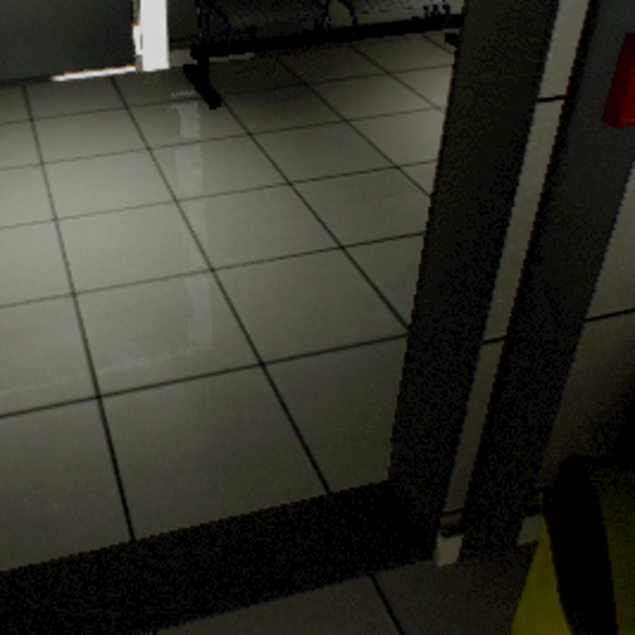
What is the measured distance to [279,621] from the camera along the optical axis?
5.85ft

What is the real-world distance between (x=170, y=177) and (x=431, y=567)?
6.32 ft

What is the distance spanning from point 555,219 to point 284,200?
1.85 meters

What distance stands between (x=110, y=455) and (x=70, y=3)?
2.76 meters

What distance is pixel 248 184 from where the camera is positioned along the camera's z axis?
3215mm

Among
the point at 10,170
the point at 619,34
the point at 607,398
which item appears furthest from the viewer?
the point at 10,170

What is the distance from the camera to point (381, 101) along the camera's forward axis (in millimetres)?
3979

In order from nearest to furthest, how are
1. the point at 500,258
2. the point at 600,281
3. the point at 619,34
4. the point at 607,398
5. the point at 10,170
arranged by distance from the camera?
the point at 619,34, the point at 500,258, the point at 600,281, the point at 607,398, the point at 10,170

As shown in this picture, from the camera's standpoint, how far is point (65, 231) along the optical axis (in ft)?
9.27

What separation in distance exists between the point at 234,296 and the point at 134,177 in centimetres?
93

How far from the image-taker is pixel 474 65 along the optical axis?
52.7 inches

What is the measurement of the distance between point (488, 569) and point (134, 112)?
8.81 feet

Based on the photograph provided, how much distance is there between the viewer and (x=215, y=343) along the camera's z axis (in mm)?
2427

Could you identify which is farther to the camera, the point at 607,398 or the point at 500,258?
the point at 607,398

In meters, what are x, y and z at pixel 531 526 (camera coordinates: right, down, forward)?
(0.45, 0.45, 1.99)

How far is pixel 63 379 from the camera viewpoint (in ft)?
7.33

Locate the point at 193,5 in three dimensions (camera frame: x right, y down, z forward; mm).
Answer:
(-689, -1768, 4052)

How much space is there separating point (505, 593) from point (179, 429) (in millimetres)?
849

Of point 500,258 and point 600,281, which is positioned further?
point 600,281

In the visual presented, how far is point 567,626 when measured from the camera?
1506 millimetres

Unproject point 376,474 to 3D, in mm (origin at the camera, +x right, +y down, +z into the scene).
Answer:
(126, 379, 2120)

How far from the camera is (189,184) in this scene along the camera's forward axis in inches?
125
